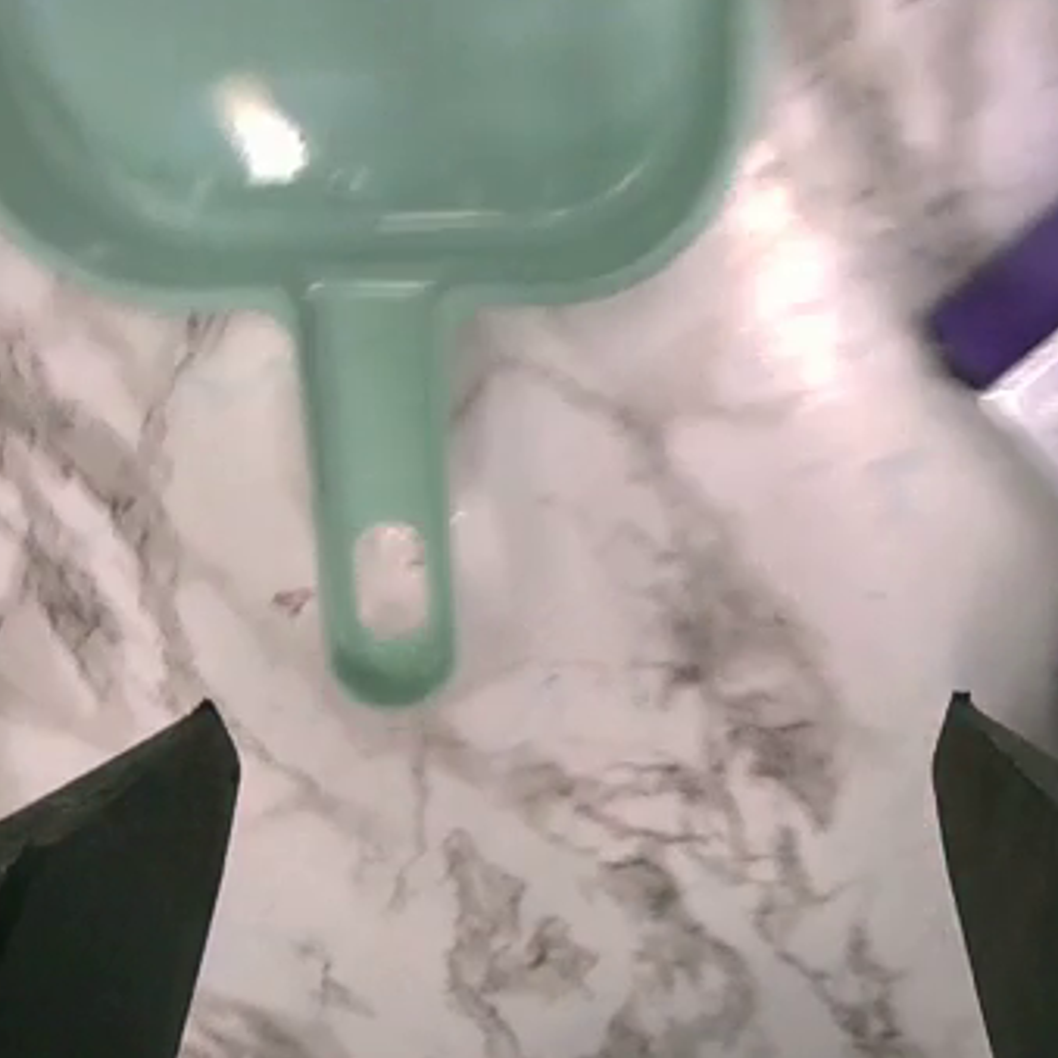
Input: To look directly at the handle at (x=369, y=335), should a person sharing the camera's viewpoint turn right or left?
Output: Left.
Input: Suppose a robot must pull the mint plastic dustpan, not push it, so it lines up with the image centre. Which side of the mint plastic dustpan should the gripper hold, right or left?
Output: Right.
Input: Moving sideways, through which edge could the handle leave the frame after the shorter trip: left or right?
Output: Left.
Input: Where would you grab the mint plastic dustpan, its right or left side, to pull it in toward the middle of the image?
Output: Right.
